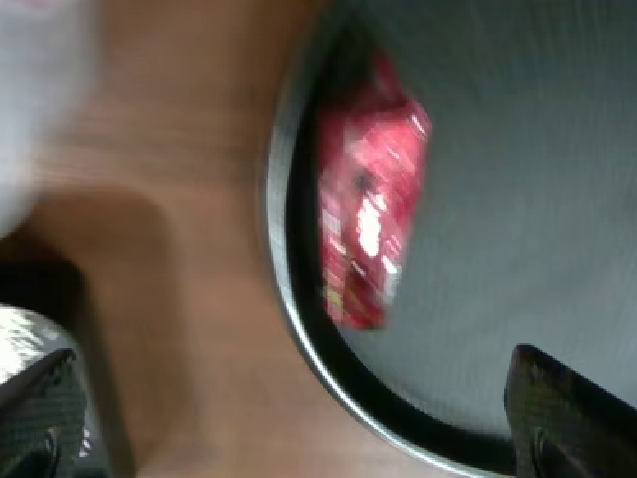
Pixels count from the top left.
Is the black tray at (595, 20) positioned to the left or right of the gripper in this frame? Tell me briefly. Right for the black tray at (595, 20).
How much up-down offset separates the red snack wrapper at (375, 130) from the TCP's approach line in the tool frame? Tell me briefly. Approximately 0.4 in up.
How far in the gripper's pointing direction does the black tray at (595, 20) lie beyond the fingertips? Tell me briefly. Approx. 5.3 in.
Tell me how much farther the gripper must advance to line up with the red snack wrapper at (375, 130). Tell me briefly. Looks like 4.0 in.
How much should the hand move up or down, in its own frame, to line up with the black tray at (595, 20)? Tell me briefly. Shift 1.6 in up to line up.
